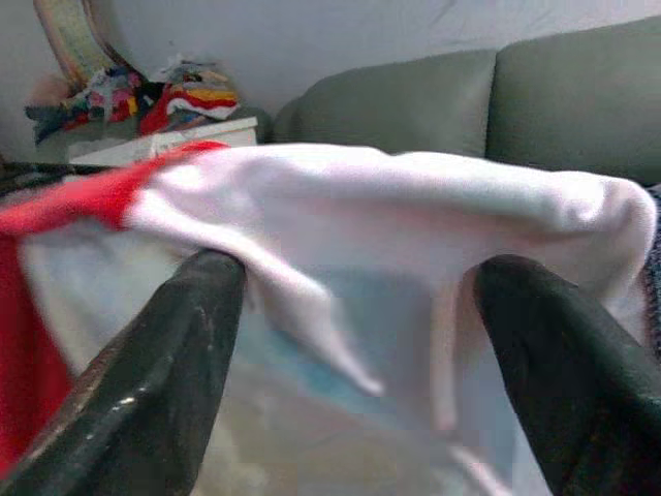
Please determine whether pixel (106, 83) is closer to the camera than the white shoulder fabric near (413, 206).
No.
Please determine whether pixel (210, 107) is closer to the camera than pixel (570, 245).
No.
Please determine whether pixel (219, 392) is closer to the camera than pixel (324, 334).
Yes.
